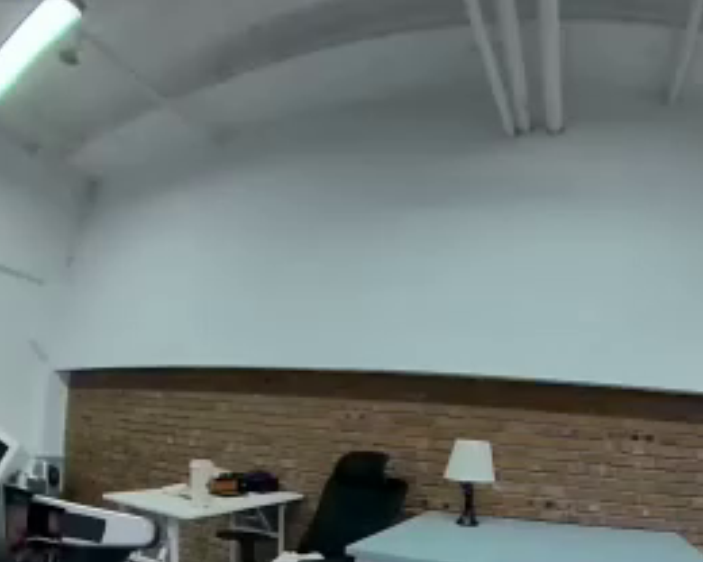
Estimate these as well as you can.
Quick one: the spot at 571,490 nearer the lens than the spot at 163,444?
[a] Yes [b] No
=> a
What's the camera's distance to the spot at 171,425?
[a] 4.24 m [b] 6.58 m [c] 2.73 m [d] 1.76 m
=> c
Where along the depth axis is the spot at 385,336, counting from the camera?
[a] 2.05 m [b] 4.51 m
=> a
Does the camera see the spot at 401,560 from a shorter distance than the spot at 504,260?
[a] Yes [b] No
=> a
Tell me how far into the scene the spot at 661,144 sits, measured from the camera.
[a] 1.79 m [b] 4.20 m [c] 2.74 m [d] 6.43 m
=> a
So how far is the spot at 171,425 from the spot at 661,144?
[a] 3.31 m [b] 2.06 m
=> a
